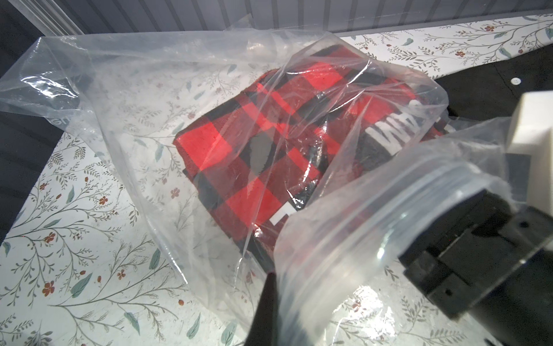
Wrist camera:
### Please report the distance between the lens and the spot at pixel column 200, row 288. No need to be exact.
About 25 cm

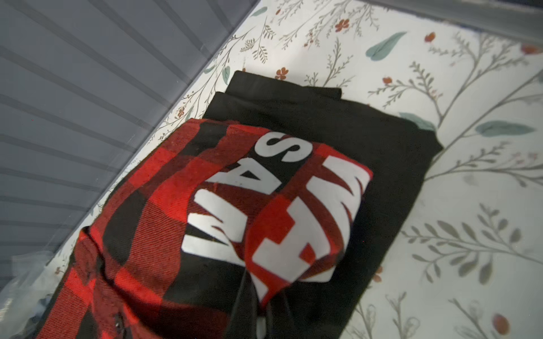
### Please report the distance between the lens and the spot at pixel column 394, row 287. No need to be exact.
About 12 cm

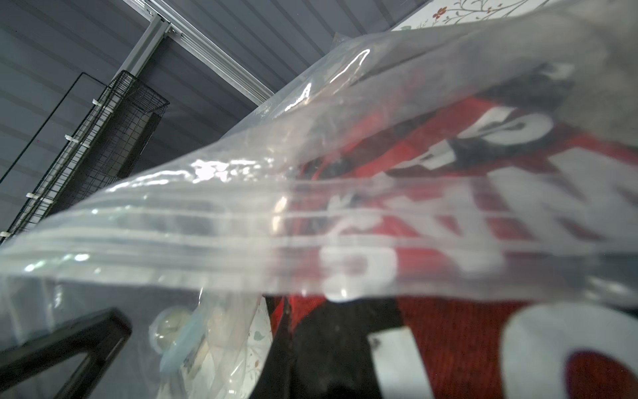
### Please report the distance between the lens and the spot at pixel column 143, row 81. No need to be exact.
About 56 cm

